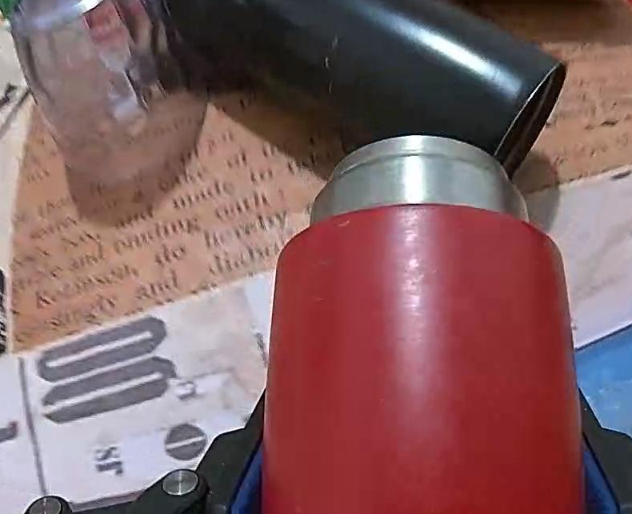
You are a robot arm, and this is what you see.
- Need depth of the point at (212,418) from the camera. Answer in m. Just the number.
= 0.154
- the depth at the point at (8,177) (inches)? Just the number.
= 8.5
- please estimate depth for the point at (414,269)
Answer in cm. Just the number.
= 7.7
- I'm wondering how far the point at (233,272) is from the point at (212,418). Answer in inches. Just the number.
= 2.0
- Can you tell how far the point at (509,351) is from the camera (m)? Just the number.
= 0.072
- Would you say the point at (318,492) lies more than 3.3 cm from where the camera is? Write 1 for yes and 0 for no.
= 1
